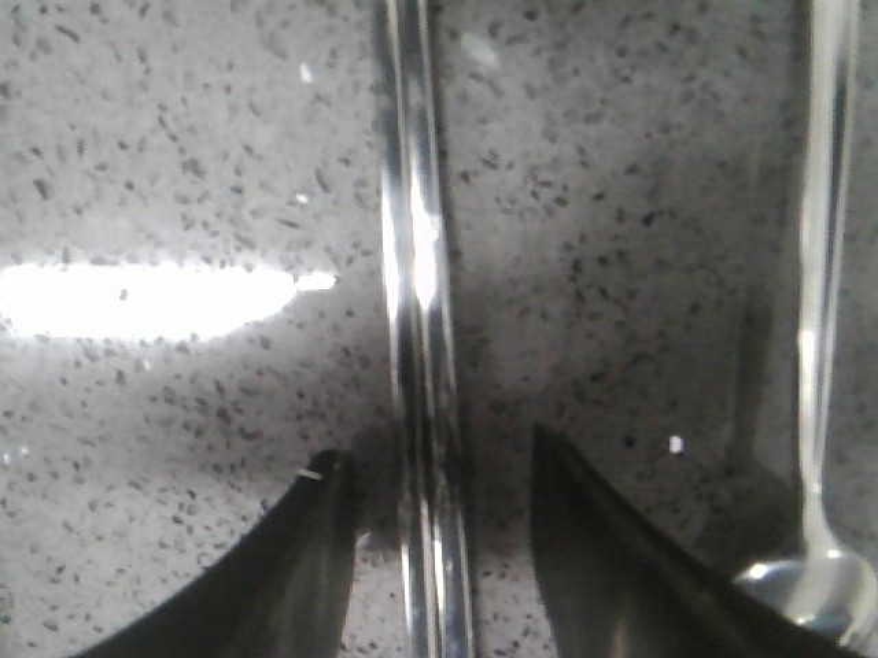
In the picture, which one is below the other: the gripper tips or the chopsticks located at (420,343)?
In the picture, the gripper tips are below the chopsticks located at (420,343).

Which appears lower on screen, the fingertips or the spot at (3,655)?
The spot at (3,655) is lower in the picture.

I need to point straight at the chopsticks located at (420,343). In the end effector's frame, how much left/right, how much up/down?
Move the gripper 0.006 metres to the left and 0.024 metres up.

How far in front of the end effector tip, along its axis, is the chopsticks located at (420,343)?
The chopsticks located at (420,343): 0.013 metres.

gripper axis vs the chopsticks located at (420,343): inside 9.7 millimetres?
no

